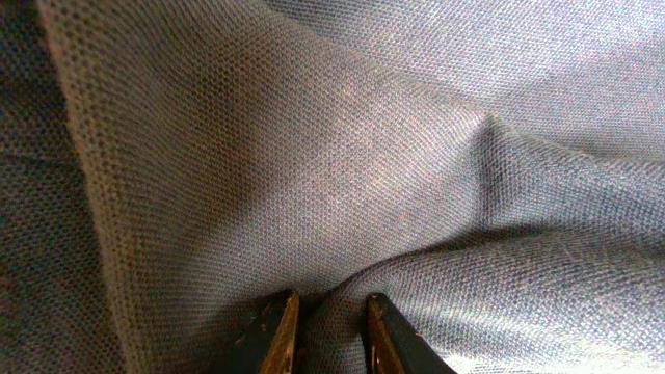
For a student exercise: find the displacement, in the gripper frame, from the fingertips to the blue knit @ 364,156. Measure in cm. A rough figure will do. Answer: right 1 / up 4 / forward 1
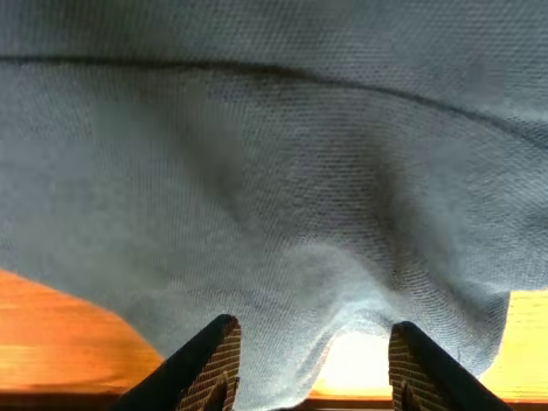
For a student exercise: find the displacement, in the gripper frame, from the fingertips to the shirt @ 292,166. Measure in cm. A rough figure will do. Answer: left 1 / up 3 / forward 3
